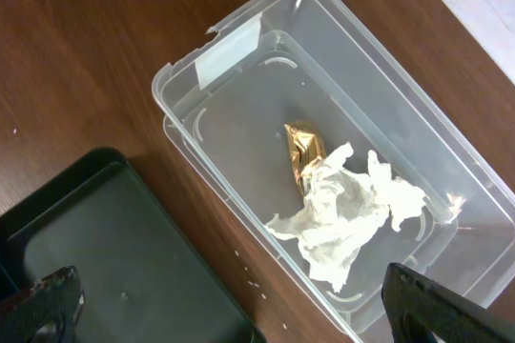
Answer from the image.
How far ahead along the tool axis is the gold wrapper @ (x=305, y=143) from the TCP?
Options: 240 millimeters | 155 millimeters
240 millimeters
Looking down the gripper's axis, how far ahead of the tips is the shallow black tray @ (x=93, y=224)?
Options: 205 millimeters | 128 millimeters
205 millimeters
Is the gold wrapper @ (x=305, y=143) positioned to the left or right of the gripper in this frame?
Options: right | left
right
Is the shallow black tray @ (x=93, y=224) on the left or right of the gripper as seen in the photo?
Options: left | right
left
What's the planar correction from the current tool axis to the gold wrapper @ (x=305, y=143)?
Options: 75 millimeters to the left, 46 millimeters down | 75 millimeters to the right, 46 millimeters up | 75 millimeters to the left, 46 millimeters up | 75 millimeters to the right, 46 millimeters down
75 millimeters to the right, 46 millimeters down
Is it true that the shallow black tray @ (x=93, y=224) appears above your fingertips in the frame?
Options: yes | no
yes
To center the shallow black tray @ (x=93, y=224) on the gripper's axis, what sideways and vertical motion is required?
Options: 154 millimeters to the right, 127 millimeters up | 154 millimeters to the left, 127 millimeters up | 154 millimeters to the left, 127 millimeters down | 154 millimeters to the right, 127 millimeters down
154 millimeters to the left, 127 millimeters down
